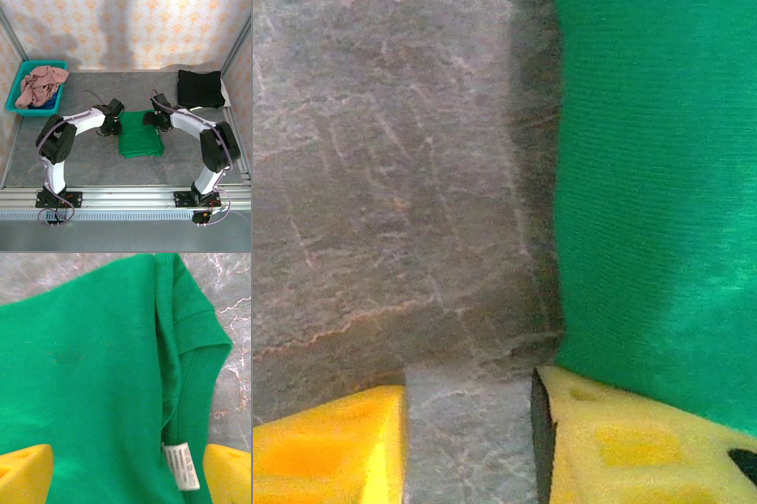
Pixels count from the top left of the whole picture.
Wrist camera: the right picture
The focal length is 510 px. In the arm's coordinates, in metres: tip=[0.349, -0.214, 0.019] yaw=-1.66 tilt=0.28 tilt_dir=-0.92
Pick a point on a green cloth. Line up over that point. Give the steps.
Green cloth: pixel (718, 141)
Going straight down, the gripper lands at: (464, 381)
Error right in the picture ≈ 0.034 m
Error up in the picture ≈ 0.047 m
Picture right, in the arm's axes = (cos(yaw), sin(yaw)) = (cos(-1.66), sin(-1.66)) = (-0.089, -0.996)
Picture up, in the arm's axes = (-sin(yaw), cos(yaw)) = (0.996, -0.089)
Move = error right × picture right + error up × picture up = 0.034 × (-0.089, -0.996) + 0.047 × (0.996, -0.089) = (0.044, -0.038) m
New position = tip + move = (0.349, -0.214) + (0.044, -0.038) = (0.393, -0.252) m
Length of the move = √(0.044² + (-0.038)²) = 0.058 m
Lined up already (within 0.02 m)? 0.058 ≥ 0.02, so no
